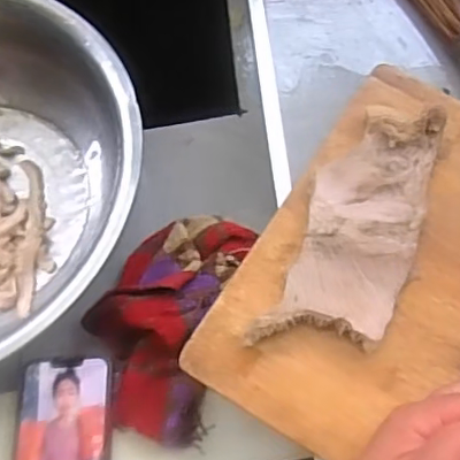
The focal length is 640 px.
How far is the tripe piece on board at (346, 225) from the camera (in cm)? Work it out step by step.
Edge pixels: (440, 108), (248, 342)
Actual size ≈ 23.7 cm
Apparent size = √((440 - 248)² + (342 - 108)²) = 303 px
Distance = focal length × actual size / apparent size = 640 × 23.7 / 303 = 50.1 cm
